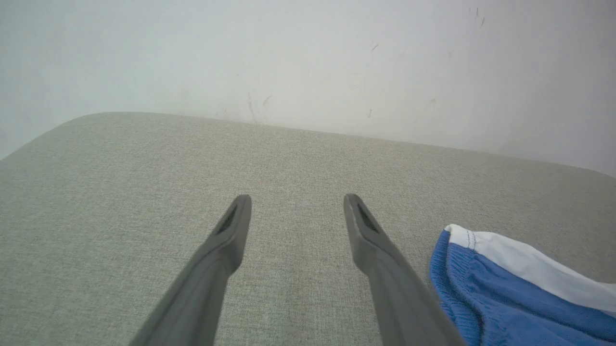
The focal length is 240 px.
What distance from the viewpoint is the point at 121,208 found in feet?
0.780

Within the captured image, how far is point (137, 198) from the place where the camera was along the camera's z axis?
0.818 feet

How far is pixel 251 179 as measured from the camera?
282mm

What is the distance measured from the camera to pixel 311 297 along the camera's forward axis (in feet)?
0.552

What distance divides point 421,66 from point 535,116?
31.4 centimetres

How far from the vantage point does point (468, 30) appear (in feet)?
1.430

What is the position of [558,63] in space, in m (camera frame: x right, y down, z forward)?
(0.518, -0.210, 0.456)

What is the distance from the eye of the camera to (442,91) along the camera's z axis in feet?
1.663

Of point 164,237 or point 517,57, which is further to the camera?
point 517,57

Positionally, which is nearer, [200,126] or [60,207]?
[60,207]

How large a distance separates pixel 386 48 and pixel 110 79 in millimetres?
597

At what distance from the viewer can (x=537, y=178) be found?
0.362 meters

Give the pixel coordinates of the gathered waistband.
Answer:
(445, 283)

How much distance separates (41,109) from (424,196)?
0.869m

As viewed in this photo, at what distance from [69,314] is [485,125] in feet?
2.418

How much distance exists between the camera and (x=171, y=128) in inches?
14.94

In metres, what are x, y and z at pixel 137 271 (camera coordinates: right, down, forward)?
(-0.135, 0.086, 0.185)

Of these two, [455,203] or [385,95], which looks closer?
[455,203]
